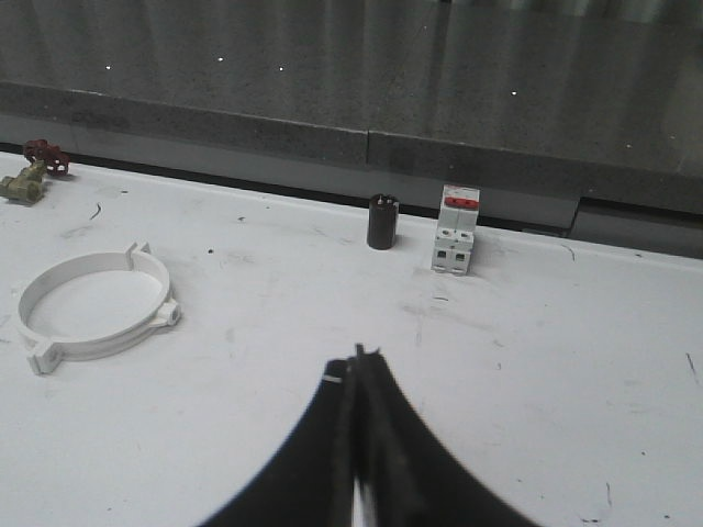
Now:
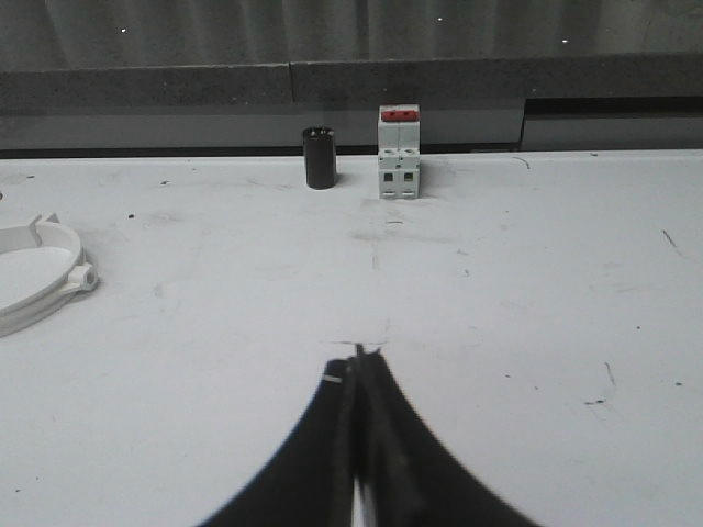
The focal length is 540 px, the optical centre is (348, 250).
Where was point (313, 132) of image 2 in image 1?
[381, 200]
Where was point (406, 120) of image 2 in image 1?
[467, 208]
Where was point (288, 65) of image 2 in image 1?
[367, 133]
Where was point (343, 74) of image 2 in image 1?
[415, 148]
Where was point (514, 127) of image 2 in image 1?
[567, 215]
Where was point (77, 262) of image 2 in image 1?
[165, 299]
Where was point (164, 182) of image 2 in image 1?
[240, 218]
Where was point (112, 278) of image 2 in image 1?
[191, 315]
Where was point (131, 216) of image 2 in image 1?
[210, 252]
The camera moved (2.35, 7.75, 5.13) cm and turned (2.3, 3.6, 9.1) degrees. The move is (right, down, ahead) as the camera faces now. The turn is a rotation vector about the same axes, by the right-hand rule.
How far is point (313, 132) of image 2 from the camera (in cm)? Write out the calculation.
Match in image 1: (381, 200)
Lens distortion: small
Corrected for the turn = (381, 200) rotated by (-2.3, -3.6, -9.1) degrees = (341, 220)
Parallax in y = 220 - 132 = 88 px
Pixels from centre = 220 - 250 = -30 px
Depth = (focal length × move down - pixels from centre × move ahead) / parallax = (540 × 7.75 - (-30) × 5.13) / 88 = (4185 - (-153.9)) / 88 = 4338.9 / 88 = 49.3 cm
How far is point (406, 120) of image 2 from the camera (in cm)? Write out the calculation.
Match in image 1: (467, 208)
Lens distortion: small
Corrected for the turn = (467, 208) rotated by (-2.3, -3.6, -9.1) degrees = (425, 215)
Parallax in y = 215 - 120 = 95 px
Pixels from centre = 215 - 250 = -35 px
Depth = (focal length × move down - pixels from centre × move ahead) / parallax = (540 × 7.75 - (-35) × 5.13) / 95 = (4185 - (-179.55)) / 95 = 4364.55 / 95 = 45.9 cm
